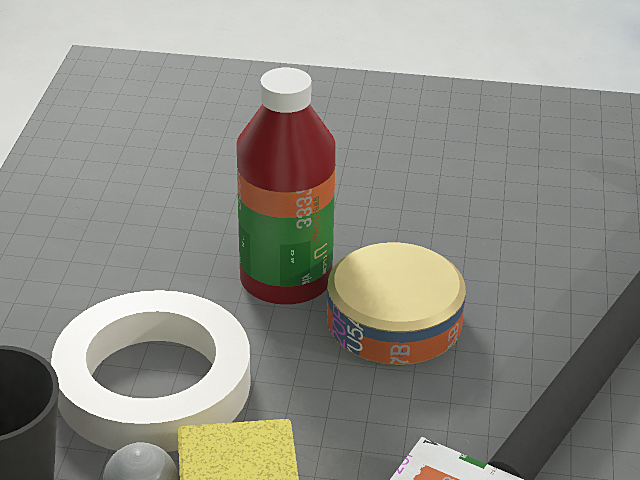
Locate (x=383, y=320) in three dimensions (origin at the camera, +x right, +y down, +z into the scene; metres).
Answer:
(0.038, 0.048, 0.813)

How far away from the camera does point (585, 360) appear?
2.630 feet

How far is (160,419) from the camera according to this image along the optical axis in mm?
760

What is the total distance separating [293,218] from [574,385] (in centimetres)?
19.5

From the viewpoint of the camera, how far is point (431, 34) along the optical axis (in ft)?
8.351

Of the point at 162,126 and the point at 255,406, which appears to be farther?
the point at 162,126

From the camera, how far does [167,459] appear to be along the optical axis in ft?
2.376

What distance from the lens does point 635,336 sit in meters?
0.833

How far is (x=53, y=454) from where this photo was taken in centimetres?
72.2

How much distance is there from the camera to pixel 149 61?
44.04 inches

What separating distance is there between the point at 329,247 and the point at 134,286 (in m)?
0.130

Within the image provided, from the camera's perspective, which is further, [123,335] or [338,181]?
[338,181]

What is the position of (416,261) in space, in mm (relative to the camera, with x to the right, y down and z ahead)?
(60, 13, 858)

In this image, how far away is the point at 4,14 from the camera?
8.472 ft

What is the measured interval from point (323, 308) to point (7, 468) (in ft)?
0.832

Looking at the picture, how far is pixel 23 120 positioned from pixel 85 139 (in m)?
1.311
